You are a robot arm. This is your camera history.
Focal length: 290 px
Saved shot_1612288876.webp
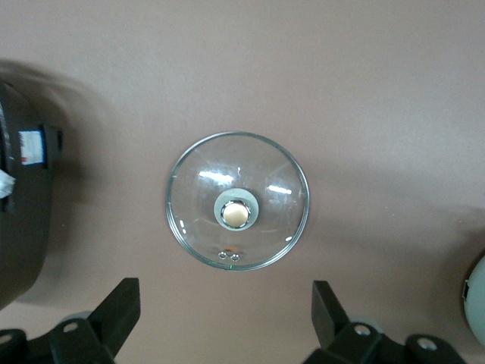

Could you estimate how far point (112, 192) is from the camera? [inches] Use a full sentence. Point (112, 192) has a depth from the camera of 19.7 in.
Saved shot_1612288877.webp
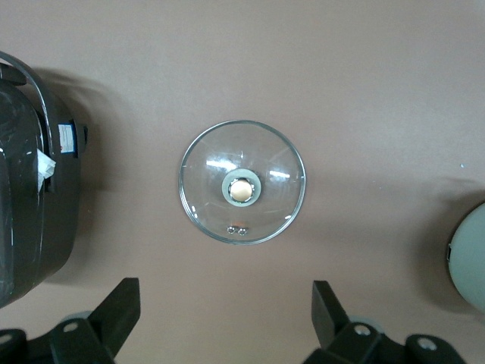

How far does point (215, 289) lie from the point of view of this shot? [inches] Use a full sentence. The estimated depth of point (215, 289) from the camera is 23.8 in.
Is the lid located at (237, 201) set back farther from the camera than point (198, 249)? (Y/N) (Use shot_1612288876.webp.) N
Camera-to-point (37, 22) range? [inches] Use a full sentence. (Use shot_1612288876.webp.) Point (37, 22) sits 17.6 in from the camera.
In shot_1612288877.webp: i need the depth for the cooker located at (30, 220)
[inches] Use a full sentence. The photo places the cooker located at (30, 220) at a depth of 16.3 in.
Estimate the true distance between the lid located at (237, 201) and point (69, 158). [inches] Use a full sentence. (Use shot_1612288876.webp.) The segment joining the lid located at (237, 201) and point (69, 158) has a length of 11.6 in.
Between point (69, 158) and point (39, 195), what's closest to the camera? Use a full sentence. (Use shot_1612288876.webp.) In the comparison between point (69, 158) and point (39, 195), the closer to the camera is point (39, 195).
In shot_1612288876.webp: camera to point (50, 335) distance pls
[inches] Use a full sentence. Relative to the camera, point (50, 335) sits at a depth of 4.1 in.
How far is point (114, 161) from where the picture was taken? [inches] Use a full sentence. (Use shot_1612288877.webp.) From where the picture was taken, point (114, 161) is about 22.1 in away.
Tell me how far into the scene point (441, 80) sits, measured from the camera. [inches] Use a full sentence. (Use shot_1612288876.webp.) In camera coordinates, point (441, 80) has a depth of 18.1 in.
